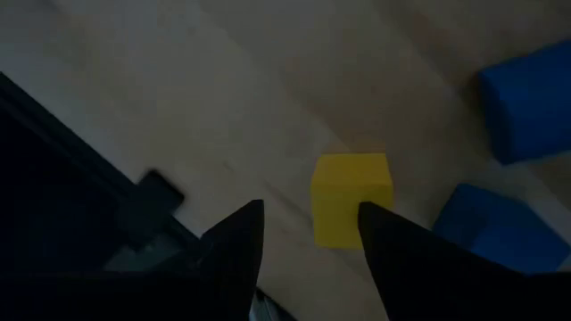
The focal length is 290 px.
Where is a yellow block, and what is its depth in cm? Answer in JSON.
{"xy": [351, 181], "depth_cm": 10.5}
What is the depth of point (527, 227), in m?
0.098
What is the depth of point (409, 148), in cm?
12.2
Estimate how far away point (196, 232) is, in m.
0.168
